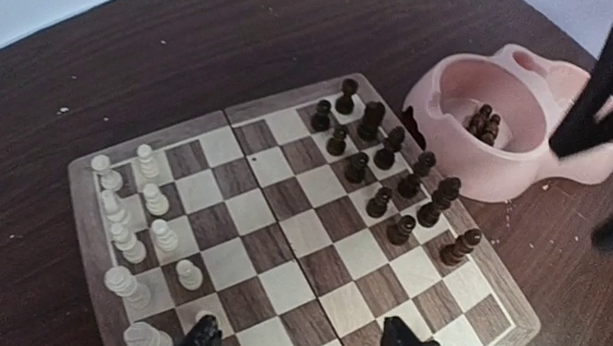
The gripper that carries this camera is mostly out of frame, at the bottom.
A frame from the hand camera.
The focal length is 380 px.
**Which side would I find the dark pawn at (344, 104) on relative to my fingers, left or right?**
right

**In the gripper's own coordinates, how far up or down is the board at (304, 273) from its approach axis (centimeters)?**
9.7 cm down

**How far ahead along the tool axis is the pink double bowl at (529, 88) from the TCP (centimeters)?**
roughly 27.9 cm

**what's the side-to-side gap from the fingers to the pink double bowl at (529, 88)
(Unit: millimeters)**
241 mm to the right

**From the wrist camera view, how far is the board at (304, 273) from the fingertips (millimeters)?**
roughly 156 mm

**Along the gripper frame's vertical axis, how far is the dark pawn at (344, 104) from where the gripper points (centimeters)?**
2.2 cm down

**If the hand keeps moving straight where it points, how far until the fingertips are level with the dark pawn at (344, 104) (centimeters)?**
roughly 24.9 cm

